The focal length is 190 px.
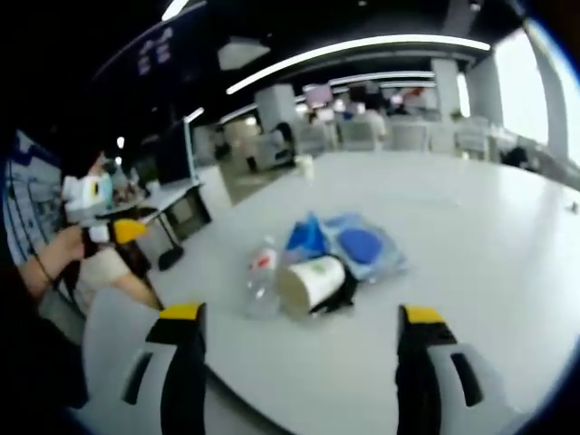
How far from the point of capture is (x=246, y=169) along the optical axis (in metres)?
5.13

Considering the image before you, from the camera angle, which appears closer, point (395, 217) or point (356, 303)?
point (356, 303)

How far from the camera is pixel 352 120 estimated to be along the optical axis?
218.2 cm

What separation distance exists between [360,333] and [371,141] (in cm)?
235.5

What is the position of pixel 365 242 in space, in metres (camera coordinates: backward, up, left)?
(-0.355, -0.041, -0.129)

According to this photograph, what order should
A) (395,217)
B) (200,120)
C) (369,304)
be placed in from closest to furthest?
(369,304), (395,217), (200,120)

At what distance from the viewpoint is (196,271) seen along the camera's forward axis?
41.0 centimetres

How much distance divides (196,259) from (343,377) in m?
0.44

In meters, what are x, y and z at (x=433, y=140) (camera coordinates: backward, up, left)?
(-2.185, 1.202, -2.026)

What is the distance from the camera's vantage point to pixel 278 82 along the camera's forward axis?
14.816ft

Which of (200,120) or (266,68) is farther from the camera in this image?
(200,120)

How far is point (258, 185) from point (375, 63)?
15.440 feet

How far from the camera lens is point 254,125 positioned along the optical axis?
515.7 cm

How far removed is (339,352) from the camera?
0.20 m

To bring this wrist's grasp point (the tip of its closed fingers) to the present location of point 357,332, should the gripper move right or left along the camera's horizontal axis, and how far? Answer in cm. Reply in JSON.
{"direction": "right", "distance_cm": 6.9}

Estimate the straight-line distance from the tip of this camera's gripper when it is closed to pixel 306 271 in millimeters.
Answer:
121

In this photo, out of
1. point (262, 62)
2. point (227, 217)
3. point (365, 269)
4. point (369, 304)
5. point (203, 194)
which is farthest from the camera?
point (262, 62)

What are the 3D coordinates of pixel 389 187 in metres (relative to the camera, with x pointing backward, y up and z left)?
(-0.583, 0.112, -0.301)

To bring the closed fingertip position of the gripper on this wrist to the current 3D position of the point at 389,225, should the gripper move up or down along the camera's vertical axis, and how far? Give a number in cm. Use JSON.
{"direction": "up", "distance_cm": 4.6}

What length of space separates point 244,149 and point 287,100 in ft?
6.55

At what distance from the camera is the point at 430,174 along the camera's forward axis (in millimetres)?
614

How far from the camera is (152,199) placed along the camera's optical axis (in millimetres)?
607

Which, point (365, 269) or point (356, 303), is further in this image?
point (365, 269)

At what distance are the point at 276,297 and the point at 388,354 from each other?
0.20 metres

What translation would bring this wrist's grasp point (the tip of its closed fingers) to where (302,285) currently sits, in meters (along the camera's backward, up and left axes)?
(-0.105, -0.025, 0.007)

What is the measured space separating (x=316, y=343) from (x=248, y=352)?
0.10 metres

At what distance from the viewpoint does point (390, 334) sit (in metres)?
0.20
